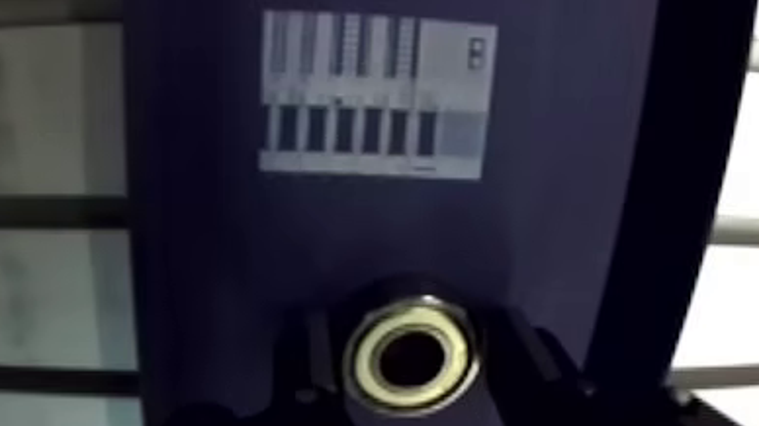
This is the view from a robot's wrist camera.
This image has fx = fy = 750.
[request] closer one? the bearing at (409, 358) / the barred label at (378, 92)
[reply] barred label
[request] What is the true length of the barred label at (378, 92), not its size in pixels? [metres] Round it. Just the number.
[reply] 0.05
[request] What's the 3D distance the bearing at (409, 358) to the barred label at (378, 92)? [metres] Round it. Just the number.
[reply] 0.07
